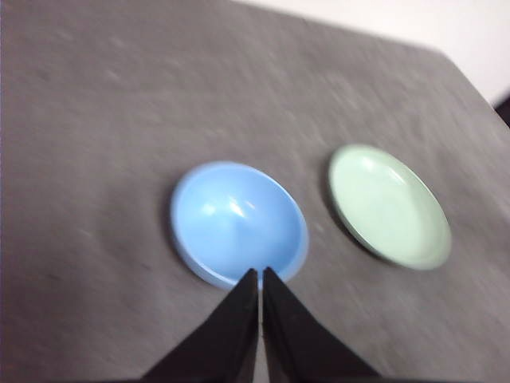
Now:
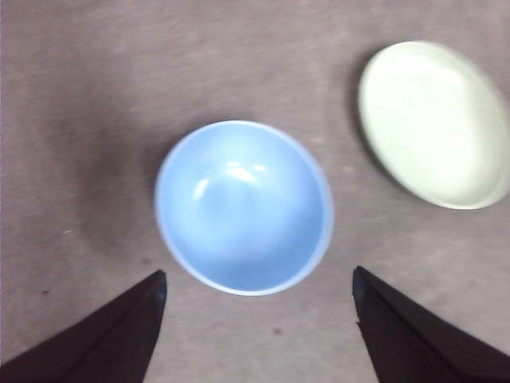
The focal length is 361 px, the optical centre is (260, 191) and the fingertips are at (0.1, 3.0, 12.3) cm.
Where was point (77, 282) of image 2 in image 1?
[86, 274]
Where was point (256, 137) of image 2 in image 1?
[253, 180]
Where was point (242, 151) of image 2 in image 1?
[241, 191]
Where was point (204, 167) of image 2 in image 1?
[210, 199]
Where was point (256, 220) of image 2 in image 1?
[242, 246]
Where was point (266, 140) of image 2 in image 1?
[260, 184]
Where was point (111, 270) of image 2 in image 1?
[118, 269]
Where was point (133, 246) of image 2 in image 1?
[139, 255]
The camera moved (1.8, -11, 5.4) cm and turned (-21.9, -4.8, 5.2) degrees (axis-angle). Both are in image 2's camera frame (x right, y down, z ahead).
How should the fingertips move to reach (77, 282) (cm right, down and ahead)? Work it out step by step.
Same point in image 1: (86, 274)
Lens distortion: small
With the camera's turn undone = (86, 274) rotated by (21.9, 4.8, -5.2) degrees = (127, 147)
Parallax in y = 147 - 282 = -135 px
Pixels from centre = 147 - 191 = -44 px
Depth = (focal length * move down - pixels from centre * move ahead) / parallax = (361 * (-11) - (-44) * 5.4) / (-135) = (-3971 - (-237.6)) / (-135) = -3733.4 / (-135) = 27.7 cm
Right of the camera ~ -14.0 cm
Down from the camera ~ 6.8 cm
From the fingertips = (right, down, depth) - fingertips = (-14.0, 6.8, 27.7) - (0.1, 3.0, 12.3) = (-14.1, 3.8, 15.4) cm
Between the fingers? no
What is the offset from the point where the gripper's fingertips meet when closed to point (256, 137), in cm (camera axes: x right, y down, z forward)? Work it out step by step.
Same point in image 1: (253, 180)
Lens distortion: small
With the camera's turn undone = (253, 180) rotated by (21.9, 4.8, -5.2) degrees = (277, 32)
Parallax in y = 32 - 137 = -105 px
Pixels from centre = 32 - 191 = -159 px
Depth = (focal length * move down - pixels from centre * move ahead) / parallax = (361 * (-11) - (-159) * 5.4) / (-105) = (-3971 - (-858.6)) / (-105) = -3112.4 / (-105) = 29.6 cm
Right of the camera = (x - centre x) * depth / focal length = (256 - 260) * 29.6 / 361 = -0.3 cm
Down from the camera = (y - centre y) * depth / focal length = (137 - 191) * 29.6 / 361 = -4.4 cm
From the fingertips = (right, down, depth) - fingertips = (-0.3, -4.4, 29.6) - (0.1, 3.0, 12.3) = (-0.4, -7.4, 17.3) cm
Between the fingers? no
